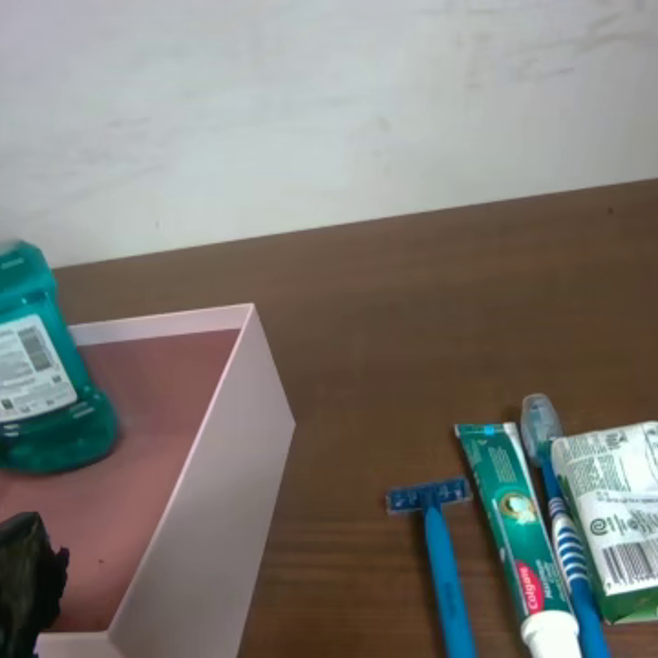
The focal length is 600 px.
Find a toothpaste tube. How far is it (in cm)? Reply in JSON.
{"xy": [549, 629], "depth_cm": 21.9}
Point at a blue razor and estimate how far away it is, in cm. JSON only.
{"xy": [423, 499], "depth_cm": 29.6}
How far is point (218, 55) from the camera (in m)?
0.556
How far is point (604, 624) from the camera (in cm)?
23.4
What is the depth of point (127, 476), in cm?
37.3
